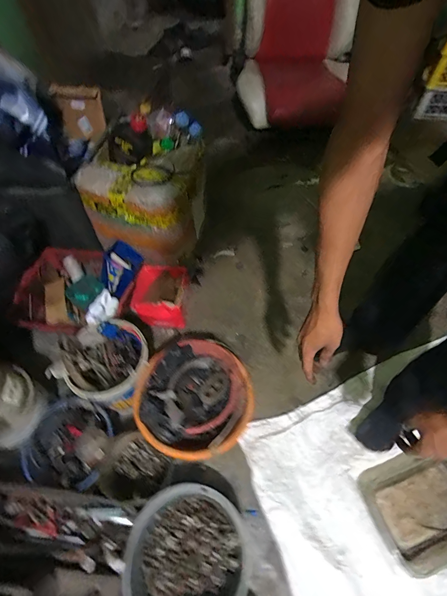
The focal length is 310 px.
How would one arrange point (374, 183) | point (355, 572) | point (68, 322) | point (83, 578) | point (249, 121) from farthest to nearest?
point (249, 121) → point (68, 322) → point (355, 572) → point (83, 578) → point (374, 183)

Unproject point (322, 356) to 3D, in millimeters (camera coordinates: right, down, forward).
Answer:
(168, 99, 530)

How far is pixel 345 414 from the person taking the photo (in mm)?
807

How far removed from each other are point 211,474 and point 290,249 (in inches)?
29.01

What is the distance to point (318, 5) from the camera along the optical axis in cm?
127.7

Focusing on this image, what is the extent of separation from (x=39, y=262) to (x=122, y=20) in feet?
4.809

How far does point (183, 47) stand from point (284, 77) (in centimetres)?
86.6

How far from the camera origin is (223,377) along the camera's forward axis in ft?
2.282

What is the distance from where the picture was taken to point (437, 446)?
0.430 metres

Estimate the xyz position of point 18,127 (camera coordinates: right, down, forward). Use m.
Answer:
(-0.507, -0.421, 0.769)

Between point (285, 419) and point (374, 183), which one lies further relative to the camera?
point (285, 419)

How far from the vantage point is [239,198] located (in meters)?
1.377

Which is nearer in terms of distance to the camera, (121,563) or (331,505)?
(121,563)

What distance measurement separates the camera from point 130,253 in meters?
0.898

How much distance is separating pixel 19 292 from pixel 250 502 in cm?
80.7

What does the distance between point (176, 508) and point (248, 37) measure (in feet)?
5.461

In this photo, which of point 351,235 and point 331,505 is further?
point 331,505

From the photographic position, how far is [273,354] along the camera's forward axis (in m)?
0.880

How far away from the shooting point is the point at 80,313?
897 millimetres

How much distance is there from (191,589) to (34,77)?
47.87 inches

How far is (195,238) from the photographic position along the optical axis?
942 millimetres

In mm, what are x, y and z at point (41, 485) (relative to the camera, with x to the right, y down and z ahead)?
(-377, 389, 646)

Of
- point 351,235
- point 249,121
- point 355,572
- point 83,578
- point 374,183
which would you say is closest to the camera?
point 374,183
